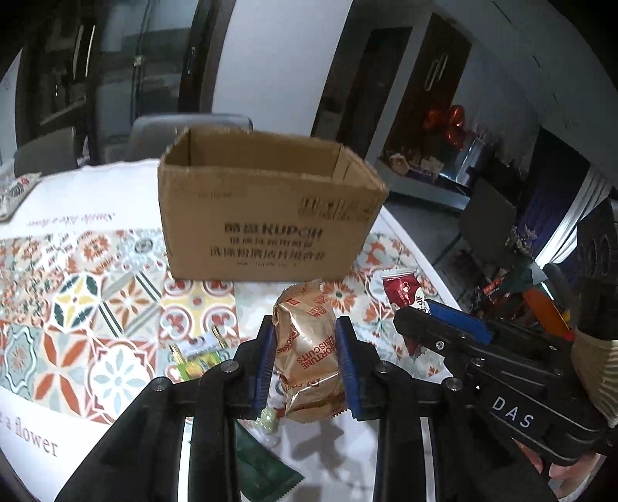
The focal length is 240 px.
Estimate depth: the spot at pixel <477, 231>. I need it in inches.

Around 47.0 inches.

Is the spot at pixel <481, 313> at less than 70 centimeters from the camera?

Yes

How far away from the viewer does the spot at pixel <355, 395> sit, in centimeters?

That's 7.3 centimeters.

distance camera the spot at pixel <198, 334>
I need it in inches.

8.9 inches or so.

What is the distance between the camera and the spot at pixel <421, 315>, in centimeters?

12.6 centimeters, roughly.

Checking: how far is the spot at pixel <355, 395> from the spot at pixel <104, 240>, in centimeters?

Around 39.7 centimeters, point to point.

